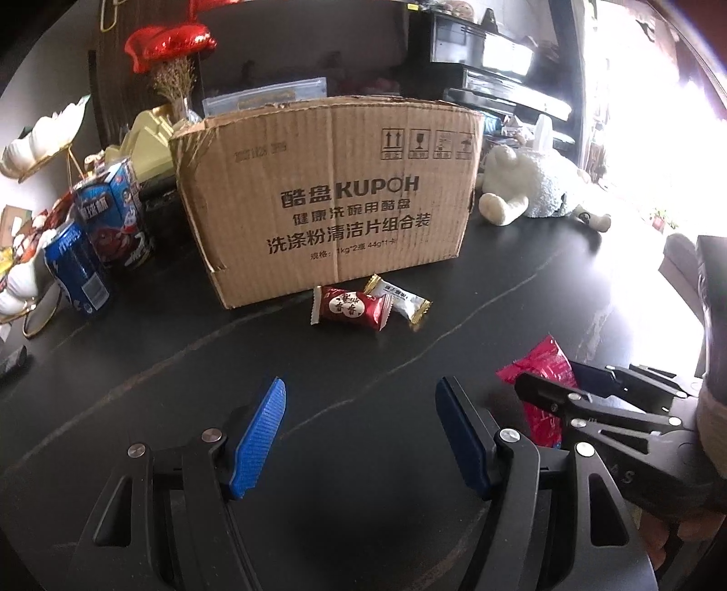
**Which is farther from the spot the photo was taken from, the spot at (279, 179) or the spot at (412, 335)? Reply in plain English.**
The spot at (412, 335) is the farther one.

**Which is nearer to us in this shot, the spot at (564, 289) or the spot at (431, 403)? Reply in plain English.**
The spot at (431, 403) sits closer.

**Who is nearer to the camera, the spot at (569, 350) or the spot at (460, 98)? Reply in plain English.**
Looks like the spot at (569, 350).

**Estimate the distance that separates the spot at (412, 335) and the spot at (569, 350). Reply in plain English.**
It comes to 15.0cm.

**how far is the spot at (564, 289) from the spot at (279, 179) in real life
Reply in plain English.**
That's roughly 30.3cm.

**How far is it from the spot at (310, 215) over to the spot at (431, 403)? Reply in plain English.**
15.3cm or so.

**Where along the depth axis is the spot at (310, 215), counting from the camera? Reply in plain English.**
I'd say 18.6cm.

